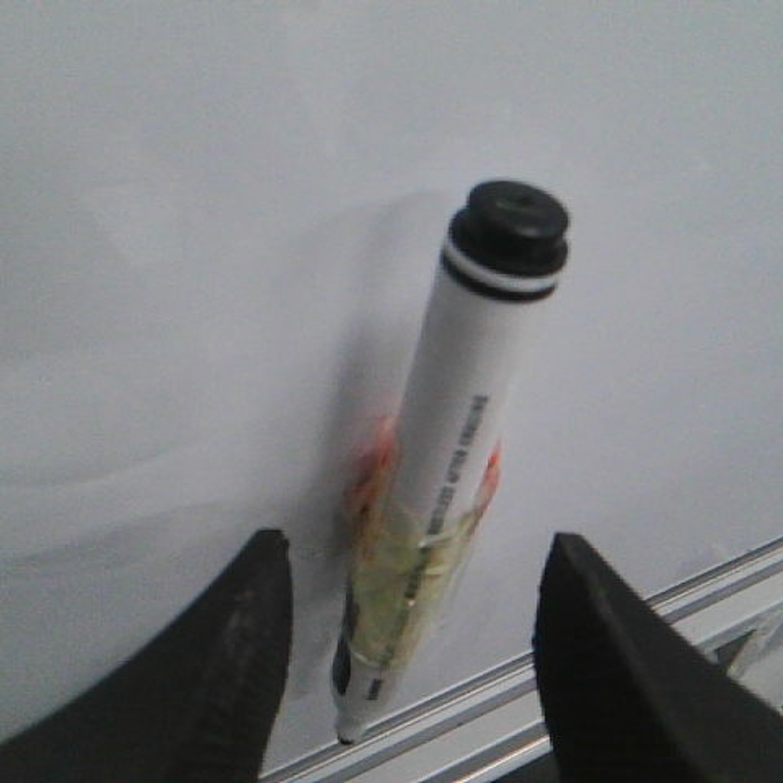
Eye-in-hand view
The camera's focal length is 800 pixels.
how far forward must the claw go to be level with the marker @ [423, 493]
1.4 centimetres

